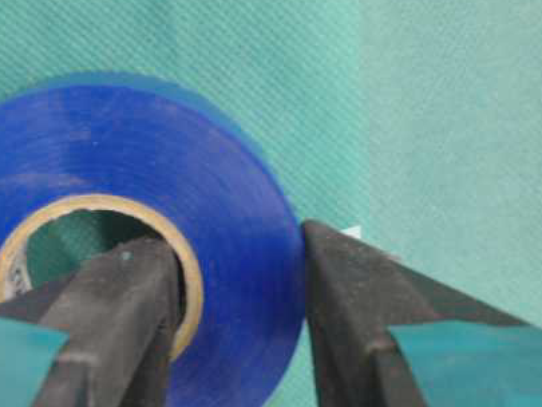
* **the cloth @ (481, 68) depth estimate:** 17.4 cm
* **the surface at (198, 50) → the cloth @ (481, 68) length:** 5.7 cm
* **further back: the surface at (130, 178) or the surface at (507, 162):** the surface at (507, 162)
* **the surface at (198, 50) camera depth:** 16.5 cm
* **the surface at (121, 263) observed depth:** 12.3 cm
